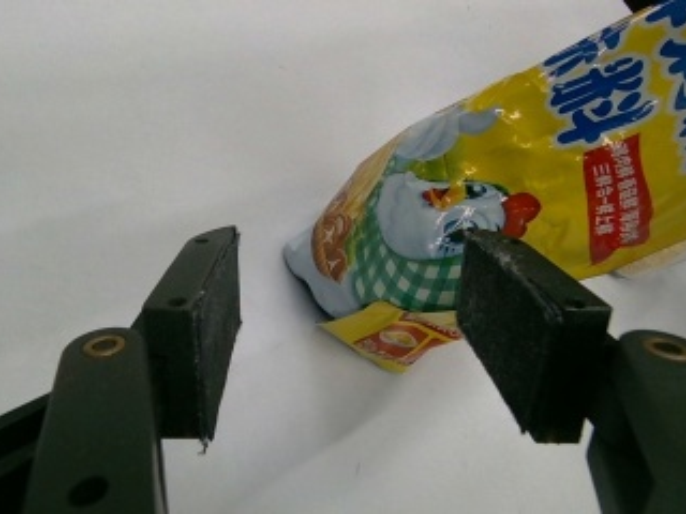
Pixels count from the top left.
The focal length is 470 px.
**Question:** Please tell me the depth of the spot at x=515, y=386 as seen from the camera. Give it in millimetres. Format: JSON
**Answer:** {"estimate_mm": 85}

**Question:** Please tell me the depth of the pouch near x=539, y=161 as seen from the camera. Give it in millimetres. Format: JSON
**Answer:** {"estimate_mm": 130}

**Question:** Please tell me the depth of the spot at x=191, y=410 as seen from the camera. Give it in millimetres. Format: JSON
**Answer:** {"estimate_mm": 75}

